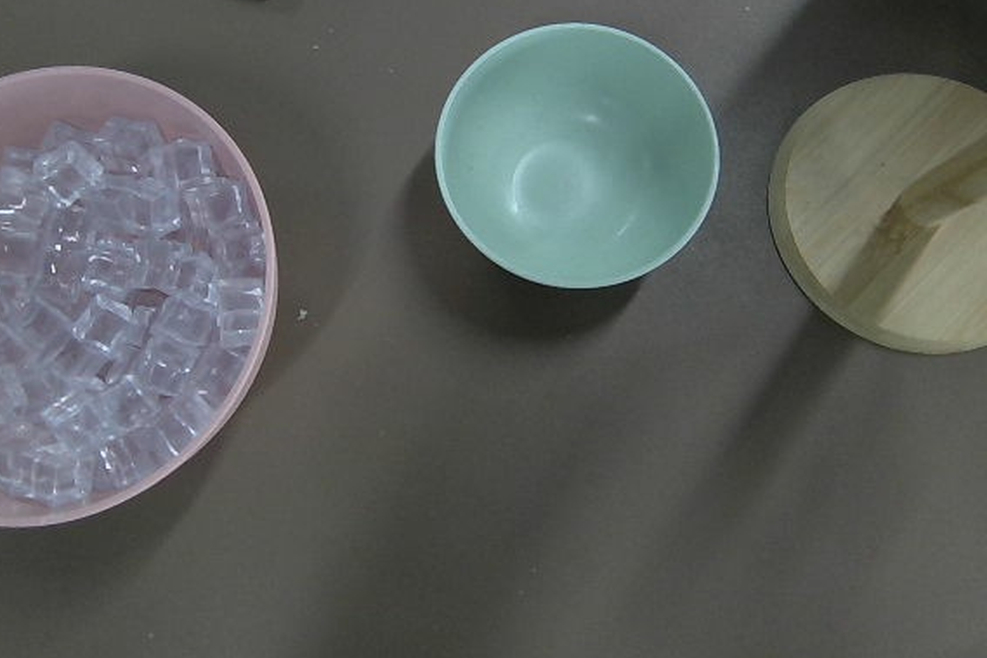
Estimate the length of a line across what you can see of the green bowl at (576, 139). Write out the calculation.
Physical size ≈ 13.4 cm
Edges: (436, 156), (717, 156)
Size in pixels = 717 - 436 = 281 px
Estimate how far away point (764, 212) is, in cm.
43.0
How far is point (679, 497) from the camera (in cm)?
39.7
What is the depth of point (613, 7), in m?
0.465
